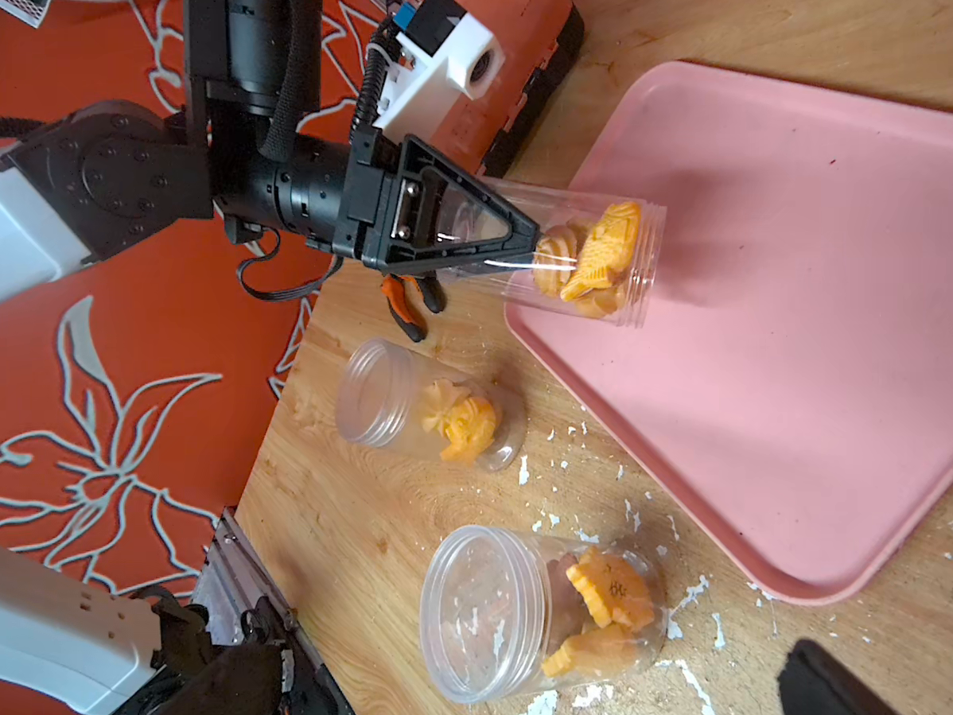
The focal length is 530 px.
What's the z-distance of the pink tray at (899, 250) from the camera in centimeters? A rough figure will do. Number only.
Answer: 26
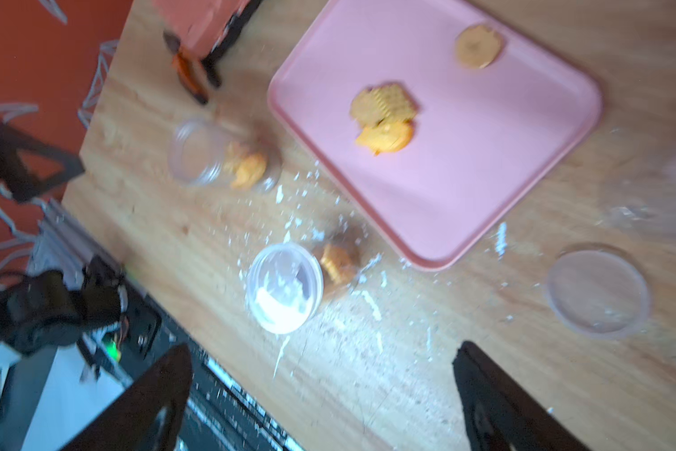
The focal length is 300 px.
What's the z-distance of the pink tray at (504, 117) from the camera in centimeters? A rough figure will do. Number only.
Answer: 29
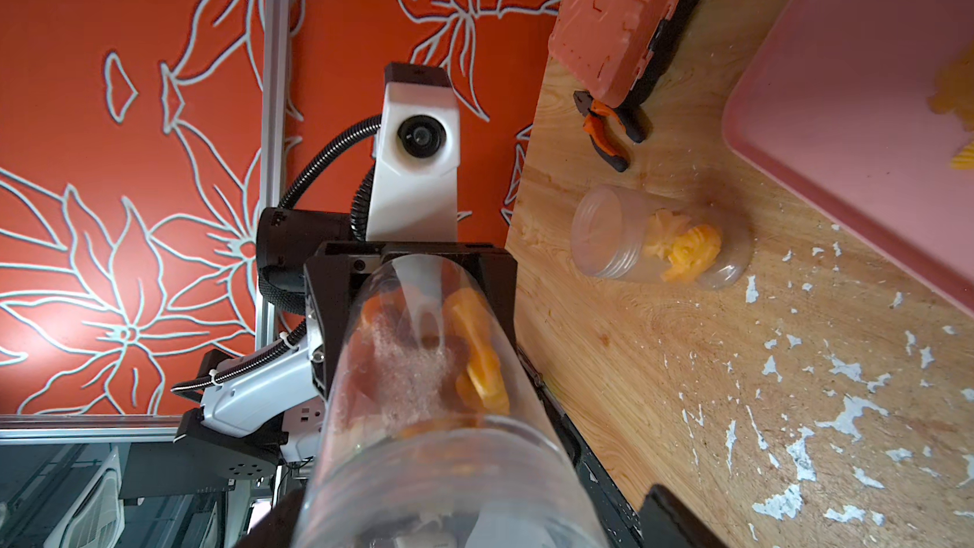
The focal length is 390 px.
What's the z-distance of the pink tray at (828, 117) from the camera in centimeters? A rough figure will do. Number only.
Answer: 26
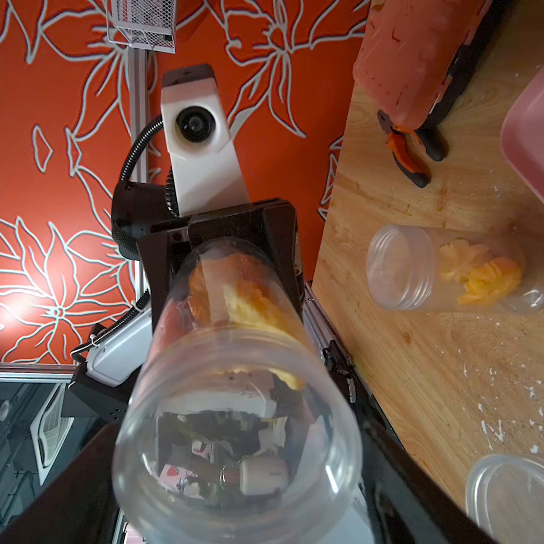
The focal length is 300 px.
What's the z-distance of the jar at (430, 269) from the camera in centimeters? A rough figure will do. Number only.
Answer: 22
